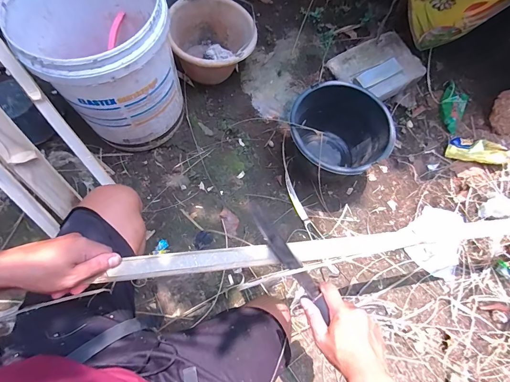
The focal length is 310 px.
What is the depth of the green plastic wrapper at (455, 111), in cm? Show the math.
Opposite edges: (451, 80), (453, 134)
Real size ≈ 18.4 cm
Apparent size = √((453 - 451)² + (134 - 80)²) = 54 px
Distance from the camera = focal length · real size / apparent size = 310 · 18.4 / 54 = 105.6 cm
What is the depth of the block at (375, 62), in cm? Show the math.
Opposite edges: (338, 80), (401, 38)
Real size ≈ 25.5 cm
Apparent size = √((401 - 338)² + (80 - 38)²) = 76 px
Distance from the camera = focal length · real size / apparent size = 310 · 25.5 / 76 = 104.0 cm
